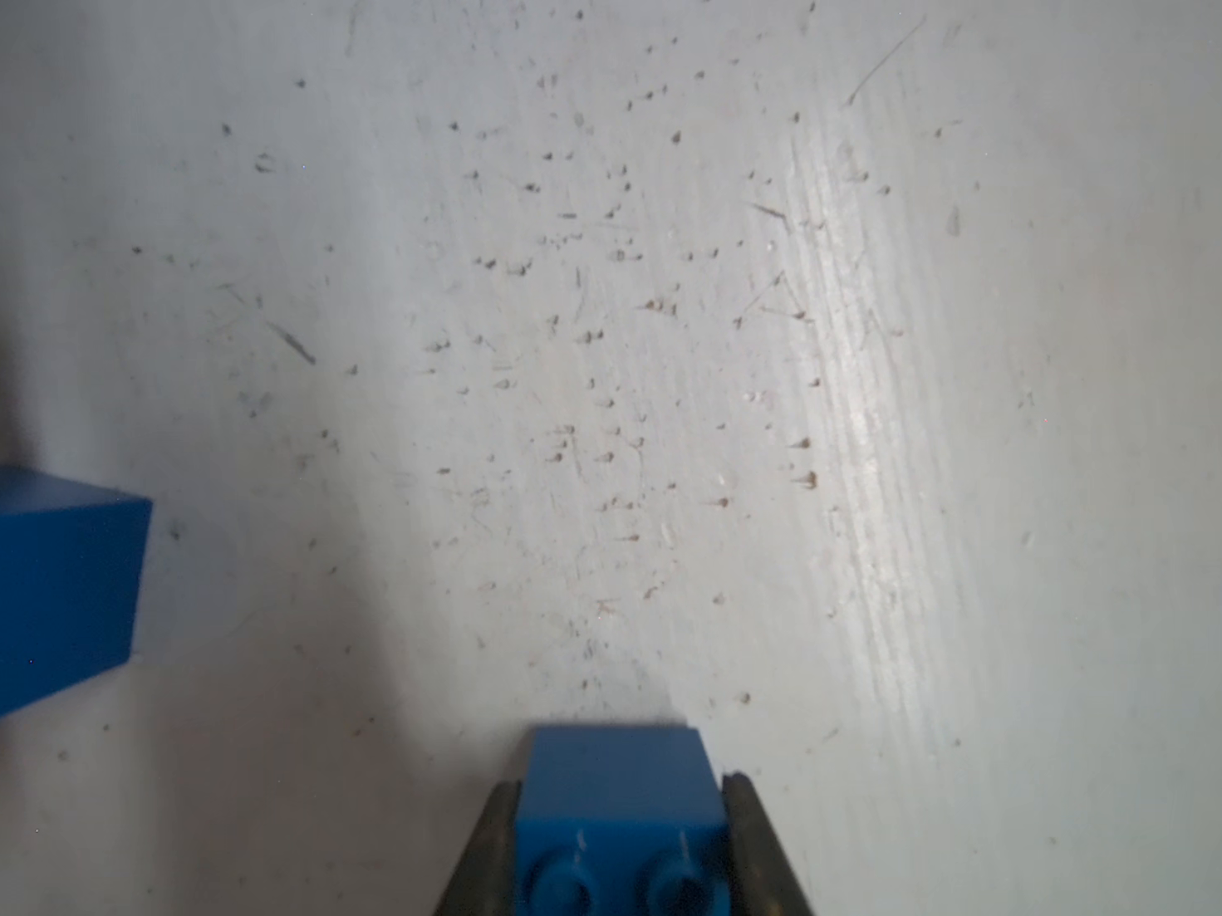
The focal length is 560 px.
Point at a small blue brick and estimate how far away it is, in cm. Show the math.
Pixel: (622, 839)
Endpoints: (515, 829), (727, 829)
Size in the image = 727 - 515 = 212 px
Physical size ≈ 2.9 cm
Distance from the camera = focal length · physical size / size in the image = 560 · 2.9 / 212 = 7.7 cm
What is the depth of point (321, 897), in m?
0.115
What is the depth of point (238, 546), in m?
0.111
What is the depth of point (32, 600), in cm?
9.1
